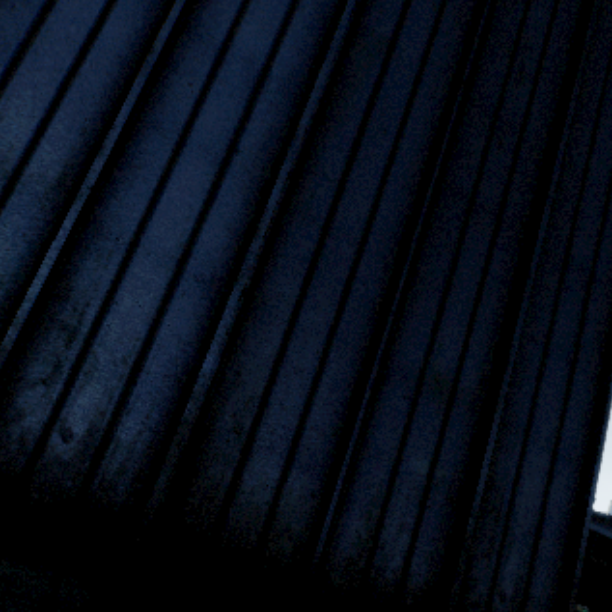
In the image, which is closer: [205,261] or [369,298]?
[205,261]

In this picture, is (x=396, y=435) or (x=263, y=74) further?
(x=263, y=74)

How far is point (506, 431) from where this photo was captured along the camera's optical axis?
6335 millimetres

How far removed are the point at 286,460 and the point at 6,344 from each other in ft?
7.88

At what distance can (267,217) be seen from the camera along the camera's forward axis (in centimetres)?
595

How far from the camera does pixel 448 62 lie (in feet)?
25.0

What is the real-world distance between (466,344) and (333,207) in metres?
1.96

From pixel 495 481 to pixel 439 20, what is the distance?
5.28 metres

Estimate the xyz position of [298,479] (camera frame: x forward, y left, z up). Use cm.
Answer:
(534, 6, -157)

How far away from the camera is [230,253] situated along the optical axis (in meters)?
5.83

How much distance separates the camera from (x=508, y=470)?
6191 millimetres

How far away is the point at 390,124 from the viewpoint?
7.01m

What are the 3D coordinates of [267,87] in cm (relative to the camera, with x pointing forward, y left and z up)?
(656, 35, 204)

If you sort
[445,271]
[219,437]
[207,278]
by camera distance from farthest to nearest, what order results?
[445,271], [207,278], [219,437]

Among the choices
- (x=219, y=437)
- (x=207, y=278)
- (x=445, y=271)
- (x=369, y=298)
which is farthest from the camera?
(x=445, y=271)

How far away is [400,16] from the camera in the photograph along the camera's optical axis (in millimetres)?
7542

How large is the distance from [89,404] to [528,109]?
615 cm

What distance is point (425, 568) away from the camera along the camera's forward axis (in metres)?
5.50

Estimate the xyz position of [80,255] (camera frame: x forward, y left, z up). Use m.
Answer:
(5.32, 1.83, 0.36)

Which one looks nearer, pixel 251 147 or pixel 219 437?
pixel 219 437

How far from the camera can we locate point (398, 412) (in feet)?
19.5

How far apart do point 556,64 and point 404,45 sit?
2273mm

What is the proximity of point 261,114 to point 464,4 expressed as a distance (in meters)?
3.25
